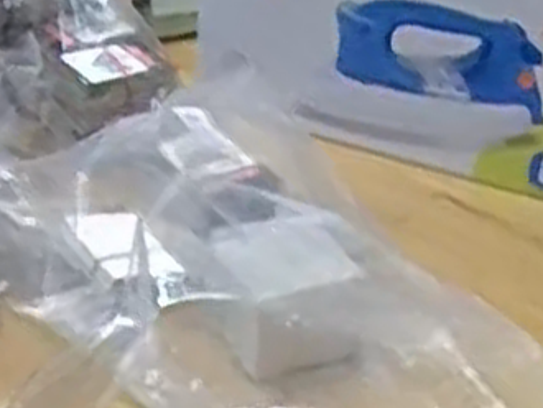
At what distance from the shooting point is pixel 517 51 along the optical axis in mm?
619

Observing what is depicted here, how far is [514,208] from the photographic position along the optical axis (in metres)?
0.637

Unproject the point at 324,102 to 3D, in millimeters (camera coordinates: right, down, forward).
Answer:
(29, -54, 675)

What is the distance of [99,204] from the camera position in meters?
0.545

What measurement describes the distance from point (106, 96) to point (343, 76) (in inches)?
5.08

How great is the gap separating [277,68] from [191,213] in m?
0.159

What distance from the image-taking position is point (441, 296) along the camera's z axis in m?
0.476

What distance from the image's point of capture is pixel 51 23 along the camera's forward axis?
66.3 centimetres

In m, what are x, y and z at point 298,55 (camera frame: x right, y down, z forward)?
(0.015, -0.080, 0.670)

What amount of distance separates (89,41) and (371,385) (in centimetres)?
25.2

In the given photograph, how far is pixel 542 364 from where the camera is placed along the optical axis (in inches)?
17.66

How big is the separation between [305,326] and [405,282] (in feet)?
0.150

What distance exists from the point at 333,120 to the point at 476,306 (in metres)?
0.226

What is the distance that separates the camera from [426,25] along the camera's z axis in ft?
2.089

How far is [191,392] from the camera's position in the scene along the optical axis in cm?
41.1

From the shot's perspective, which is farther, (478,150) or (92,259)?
(478,150)

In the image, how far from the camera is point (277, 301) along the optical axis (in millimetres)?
479

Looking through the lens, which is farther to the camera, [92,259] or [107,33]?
[107,33]

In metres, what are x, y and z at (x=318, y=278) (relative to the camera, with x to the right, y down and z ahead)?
(0.018, 0.029, 0.487)

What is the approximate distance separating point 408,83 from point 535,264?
0.416ft
